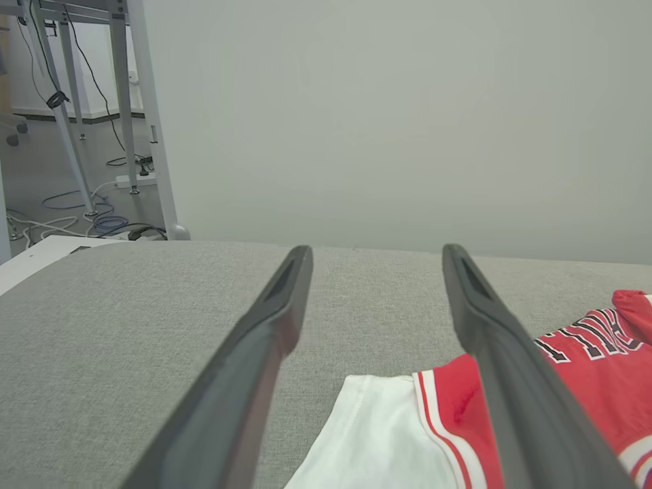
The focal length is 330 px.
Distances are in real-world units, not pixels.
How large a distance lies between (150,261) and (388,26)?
0.49 metres

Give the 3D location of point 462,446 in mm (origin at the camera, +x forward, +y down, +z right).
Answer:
(208, 132, 89)

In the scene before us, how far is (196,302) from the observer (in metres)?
0.35

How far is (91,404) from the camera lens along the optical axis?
0.25 m

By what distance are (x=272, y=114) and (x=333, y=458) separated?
0.55m

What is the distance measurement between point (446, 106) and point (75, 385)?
0.61 metres

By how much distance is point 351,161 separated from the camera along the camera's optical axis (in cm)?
63.3

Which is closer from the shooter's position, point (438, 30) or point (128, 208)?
point (438, 30)

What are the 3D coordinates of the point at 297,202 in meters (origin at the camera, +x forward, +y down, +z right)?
(0.691, -0.088, -0.058)

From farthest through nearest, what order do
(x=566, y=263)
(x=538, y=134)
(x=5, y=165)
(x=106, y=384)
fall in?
(x=5, y=165) → (x=538, y=134) → (x=566, y=263) → (x=106, y=384)

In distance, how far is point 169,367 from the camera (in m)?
0.28

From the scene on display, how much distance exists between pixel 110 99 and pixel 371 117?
276.8cm

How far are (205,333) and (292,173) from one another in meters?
0.41

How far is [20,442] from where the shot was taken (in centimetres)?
22.7

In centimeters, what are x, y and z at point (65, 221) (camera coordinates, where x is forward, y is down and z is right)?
(127.3, -8.6, -93.6)

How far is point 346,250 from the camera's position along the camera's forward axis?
47.1cm

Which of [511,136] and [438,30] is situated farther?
[511,136]

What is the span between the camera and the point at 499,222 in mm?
654

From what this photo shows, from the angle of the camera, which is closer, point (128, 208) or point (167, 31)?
point (167, 31)

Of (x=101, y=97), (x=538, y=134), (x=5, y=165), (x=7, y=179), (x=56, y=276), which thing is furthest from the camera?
(x=101, y=97)

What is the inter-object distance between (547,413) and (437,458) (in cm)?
19.6

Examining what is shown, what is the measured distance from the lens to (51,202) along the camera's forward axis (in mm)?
1412

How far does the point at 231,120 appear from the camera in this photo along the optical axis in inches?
24.63
